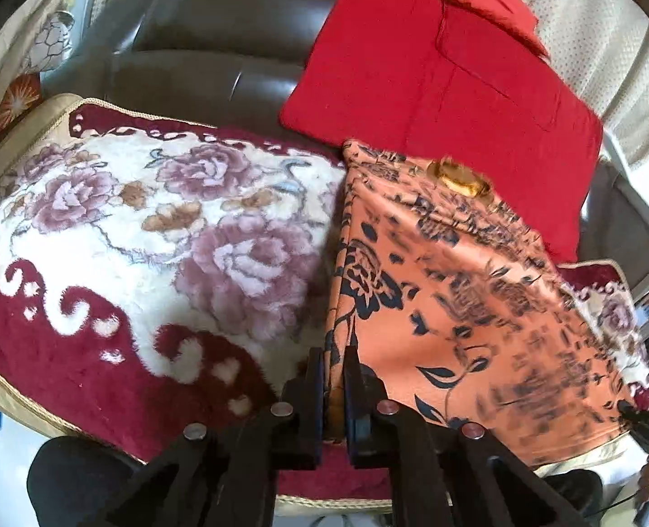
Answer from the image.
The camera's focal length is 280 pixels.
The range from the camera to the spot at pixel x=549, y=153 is 52.9 cm.
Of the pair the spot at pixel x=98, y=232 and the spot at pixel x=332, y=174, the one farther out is the spot at pixel x=332, y=174.
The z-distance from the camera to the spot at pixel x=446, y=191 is 43.5 cm.
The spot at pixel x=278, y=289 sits 22.8 cm from the camera.
